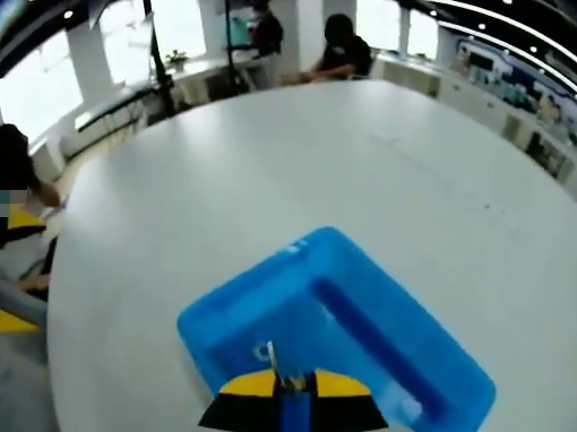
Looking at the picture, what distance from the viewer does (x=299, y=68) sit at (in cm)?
335.6

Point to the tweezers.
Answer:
(272, 359)

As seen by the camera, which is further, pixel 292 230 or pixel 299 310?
pixel 292 230

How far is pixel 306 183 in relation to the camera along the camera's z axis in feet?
0.992

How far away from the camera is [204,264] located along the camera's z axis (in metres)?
0.218

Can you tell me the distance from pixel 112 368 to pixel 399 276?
0.276m

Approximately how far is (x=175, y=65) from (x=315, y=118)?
265.4cm

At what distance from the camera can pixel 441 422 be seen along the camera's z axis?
0.091m

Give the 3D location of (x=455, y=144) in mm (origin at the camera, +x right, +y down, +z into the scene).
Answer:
(358, -173, 419)

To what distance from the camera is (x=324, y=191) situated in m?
0.288

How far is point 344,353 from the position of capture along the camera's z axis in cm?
14.9

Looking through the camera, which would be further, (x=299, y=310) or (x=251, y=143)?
(x=251, y=143)

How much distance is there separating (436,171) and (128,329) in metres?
0.451

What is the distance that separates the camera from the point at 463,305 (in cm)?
16.8

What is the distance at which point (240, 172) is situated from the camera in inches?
13.00

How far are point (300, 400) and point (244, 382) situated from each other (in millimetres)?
75

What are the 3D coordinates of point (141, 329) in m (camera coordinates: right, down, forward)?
(-0.132, 0.095, 0.167)

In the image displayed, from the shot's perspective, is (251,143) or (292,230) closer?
(292,230)
